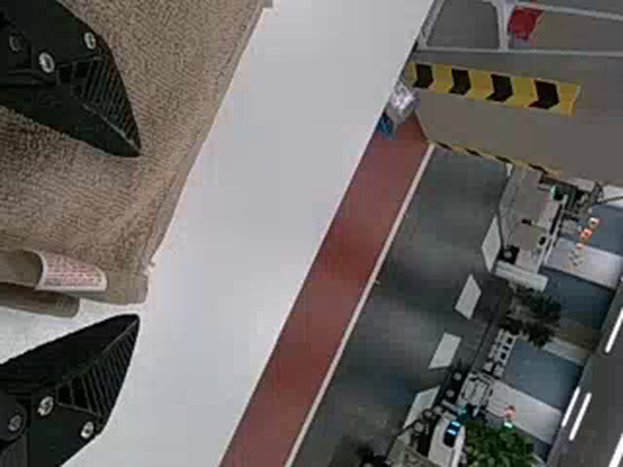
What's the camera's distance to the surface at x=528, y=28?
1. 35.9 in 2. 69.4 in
2.
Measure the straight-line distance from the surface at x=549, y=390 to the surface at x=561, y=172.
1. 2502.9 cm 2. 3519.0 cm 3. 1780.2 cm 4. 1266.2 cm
4.
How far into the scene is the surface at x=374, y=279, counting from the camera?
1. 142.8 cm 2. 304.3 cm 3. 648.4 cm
2.
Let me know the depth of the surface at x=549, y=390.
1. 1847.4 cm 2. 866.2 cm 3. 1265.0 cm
3.
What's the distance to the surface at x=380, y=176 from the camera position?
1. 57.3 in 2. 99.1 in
2.
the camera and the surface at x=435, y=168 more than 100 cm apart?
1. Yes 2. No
1.
